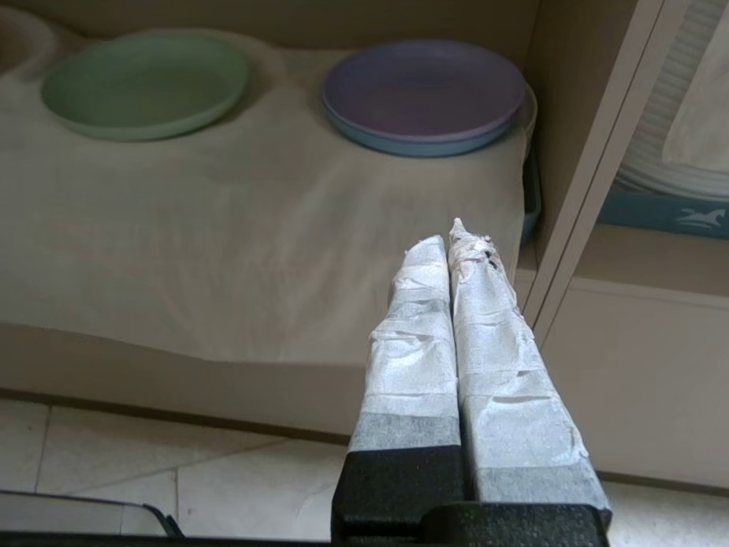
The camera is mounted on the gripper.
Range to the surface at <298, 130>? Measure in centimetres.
Approximately 48.4 centimetres
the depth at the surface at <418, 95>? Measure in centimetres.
Approximately 51.7 centimetres
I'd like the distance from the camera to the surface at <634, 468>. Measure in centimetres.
Approximately 68.7 centimetres
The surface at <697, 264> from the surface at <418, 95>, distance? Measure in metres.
Approximately 0.321 metres
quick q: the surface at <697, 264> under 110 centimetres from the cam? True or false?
True
